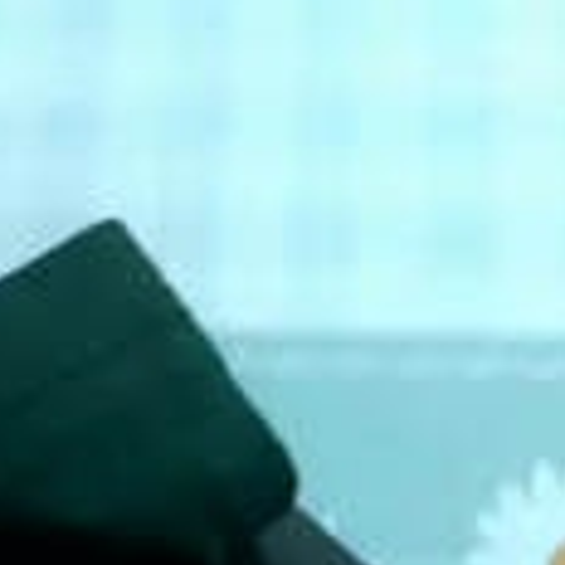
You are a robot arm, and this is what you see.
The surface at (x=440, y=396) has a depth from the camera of 0.629 metres.
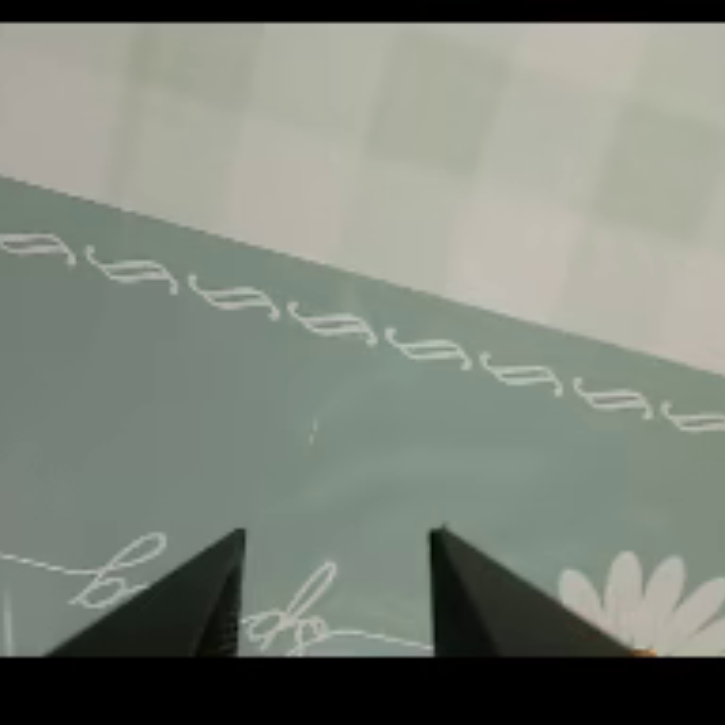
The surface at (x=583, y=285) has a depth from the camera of 0.317 metres.
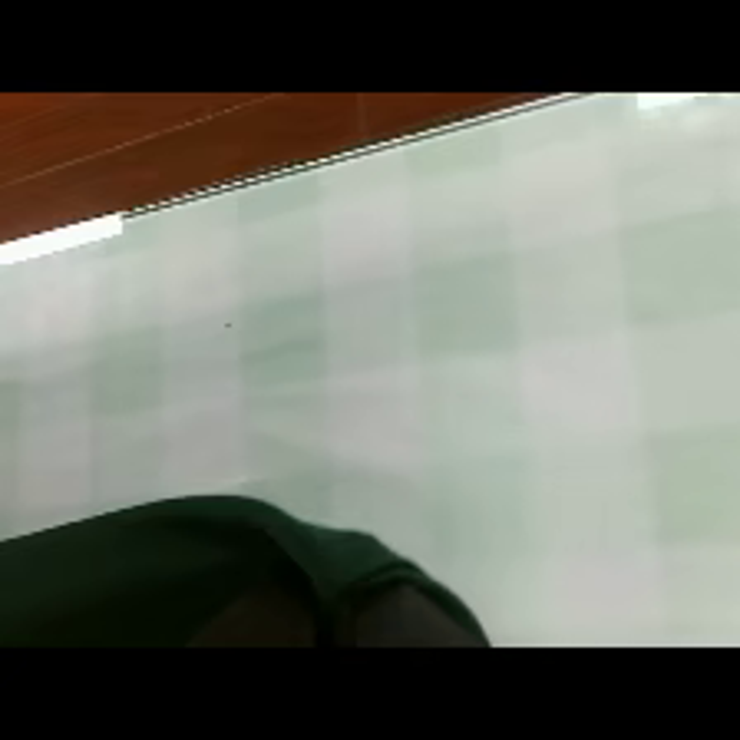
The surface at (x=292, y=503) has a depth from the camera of 0.319 metres.
